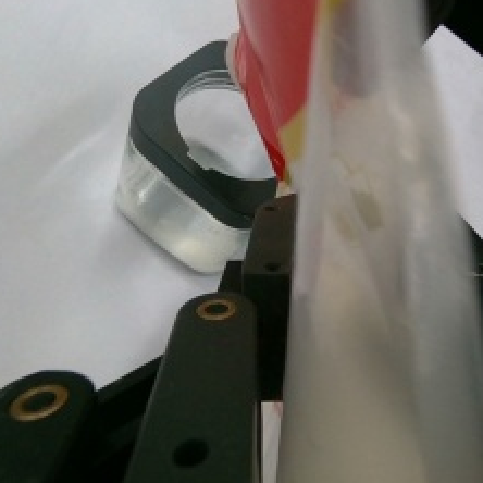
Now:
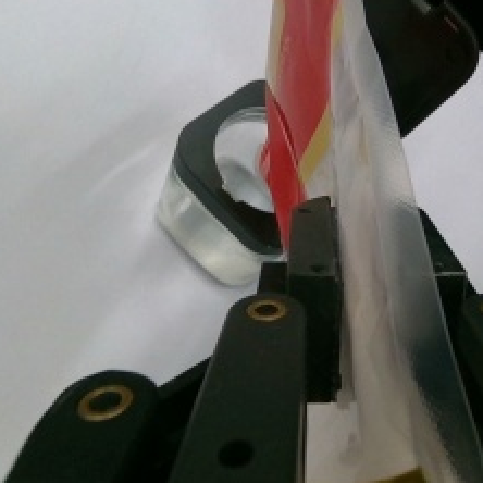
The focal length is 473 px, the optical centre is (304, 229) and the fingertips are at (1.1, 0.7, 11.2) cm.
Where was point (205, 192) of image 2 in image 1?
[169, 162]
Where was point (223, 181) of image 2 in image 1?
[188, 148]
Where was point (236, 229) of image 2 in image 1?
[207, 201]
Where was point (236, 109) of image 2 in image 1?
[195, 73]
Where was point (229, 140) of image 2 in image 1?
[191, 107]
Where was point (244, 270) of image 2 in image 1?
[220, 254]
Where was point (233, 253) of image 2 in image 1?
[207, 233]
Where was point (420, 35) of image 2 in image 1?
out of view
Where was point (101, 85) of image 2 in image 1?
[40, 68]
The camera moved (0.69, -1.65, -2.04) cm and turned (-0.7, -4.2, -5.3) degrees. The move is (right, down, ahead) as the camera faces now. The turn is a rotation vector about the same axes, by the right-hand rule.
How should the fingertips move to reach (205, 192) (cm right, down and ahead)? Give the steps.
In image 1: (169, 162)
Lens distortion: small
Corrected for the turn = (169, 162) rotated by (0.7, 4.2, 5.3) degrees = (212, 147)
Parallax in y = 147 - 192 = -45 px
Pixels from centre = 147 - 229 = -82 px
Depth = (focal length * move down - pixels from centre * move ahead) / parallax = (473 * (-1.65) - (-82) * (-2.04)) / (-45) = (-780.45 - 167.28) / (-45) = -947.73 / (-45) = 21.1 cm
Right of the camera = (x - centre x) * depth / focal length = (205 - 304) * 21.1 / 473 = -4.4 cm
Down from the camera = (y - centre y) * depth / focal length = (192 - 229) * 21.1 / 473 = -1.7 cm
Offset = (right, down, depth) - fingertips = (-4.4, -1.7, 21.1) - (1.1, 0.7, 11.2) = (-5.5, -2.4, 9.9) cm
Would closing now pinch that exact spot? no
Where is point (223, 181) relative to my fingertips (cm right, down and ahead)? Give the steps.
In image 1: (188, 148)
Lens distortion: small
Corrected for the turn = (188, 148) rotated by (0.7, 4.2, 5.3) degrees = (232, 135)
Parallax in y = 135 - 181 = -46 px
Pixels from centre = 135 - 229 = -94 px
Depth = (focal length * move down - pixels from centre * move ahead) / parallax = (473 * (-1.65) - (-94) * (-2.04)) / (-46) = (-780.45 - 191.76) / (-46) = -972.21 / (-46) = 21.1 cm
Right of the camera = (x - centre x) * depth / focal length = (223 - 304) * 21.1 / 473 = -3.6 cm
Down from the camera = (y - centre y) * depth / focal length = (181 - 229) * 21.1 / 473 = -2.1 cm
Offset = (right, down, depth) - fingertips = (-3.6, -2.1, 21.1) - (1.1, 0.7, 11.2) = (-4.7, -2.8, 9.9) cm
Would closing now pinch that exact spot? no
